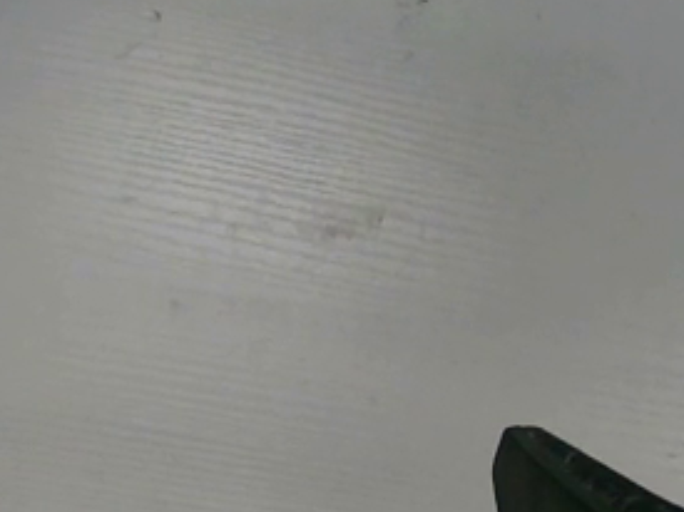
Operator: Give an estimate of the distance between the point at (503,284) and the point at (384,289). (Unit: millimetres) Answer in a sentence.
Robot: The segment joining the point at (503,284) and the point at (384,289) has a length of 41 millimetres.
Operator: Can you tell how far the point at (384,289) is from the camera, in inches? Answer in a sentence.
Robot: The depth of the point at (384,289) is 13.2 inches.
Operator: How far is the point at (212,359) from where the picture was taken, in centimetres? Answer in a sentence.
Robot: Along the camera's viewing axis, the point at (212,359) is 33.0 centimetres out.
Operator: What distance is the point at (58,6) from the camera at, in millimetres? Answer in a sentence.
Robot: From where the picture was taken, the point at (58,6) is about 351 millimetres away.
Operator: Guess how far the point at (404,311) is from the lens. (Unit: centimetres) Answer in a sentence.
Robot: The camera is separated from the point at (404,311) by 33.5 centimetres.
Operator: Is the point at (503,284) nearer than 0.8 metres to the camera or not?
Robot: Yes
